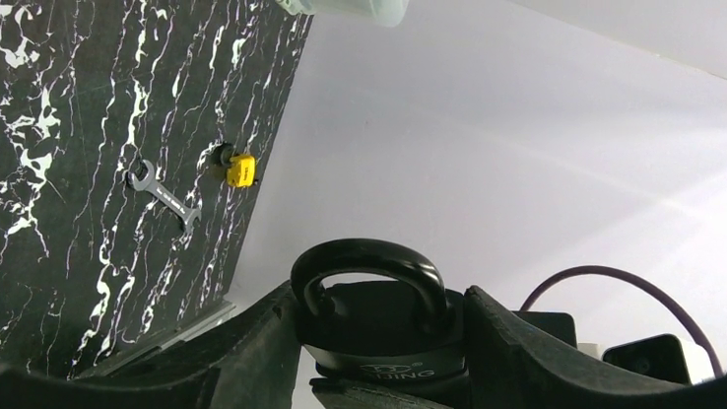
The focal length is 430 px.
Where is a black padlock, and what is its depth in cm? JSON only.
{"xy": [380, 327], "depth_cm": 13.1}
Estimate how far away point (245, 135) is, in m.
0.68
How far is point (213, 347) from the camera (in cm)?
8.7
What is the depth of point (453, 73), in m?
0.81
